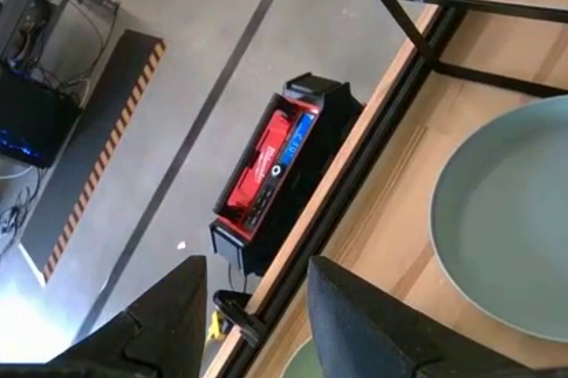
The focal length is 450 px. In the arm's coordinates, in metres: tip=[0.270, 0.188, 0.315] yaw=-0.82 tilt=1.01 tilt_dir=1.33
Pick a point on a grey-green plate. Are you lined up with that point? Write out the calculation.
Grey-green plate: pixel (543, 211)
Going straight down, the gripper lands at: (520, 362)
Error right in the picture ≈ 0.045 m
Error up in the picture ≈ 0.111 m
Picture right, in the arm's axes = (cos(yaw), sin(yaw)) = (cos(-0.82), sin(-0.82)) = (0.682, -0.731)
Picture up, in the arm's axes = (-sin(yaw), cos(yaw)) = (0.731, 0.682)
Move = error right · picture right + error up · picture up = 0.045 · (0.682, -0.731) + 0.111 · (0.731, 0.682) = (0.112, 0.043) m
Target = tip + move = (0.270, 0.188) + (0.112, 0.043) = (0.382, 0.231) m
Distance to move = √(0.112² + 0.043²) = 0.120 m
Lined up (within 0.02 m)? 0.120 ≥ 0.02, so no
